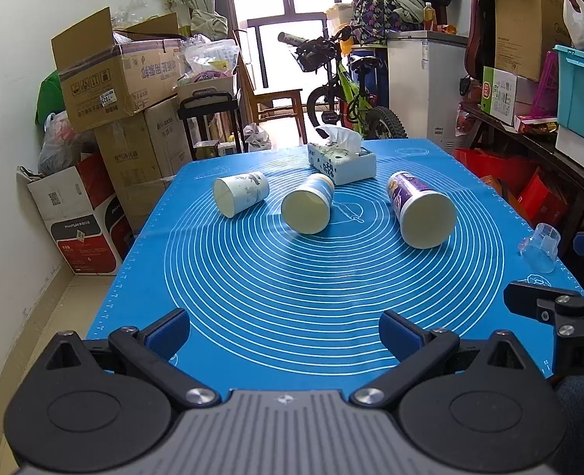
What's the camera depth reading for the surface at (328, 15)? (in cm) 219.1
Find a tissue box and give the pixel. Write 'None' for anything that's not in the picture. (342, 160)
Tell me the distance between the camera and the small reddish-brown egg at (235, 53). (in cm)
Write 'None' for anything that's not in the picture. None
please estimate depth for the white patterned cup at (241, 193)
(in cm)
Write 'None' for anything that's not in the picture. 44.4
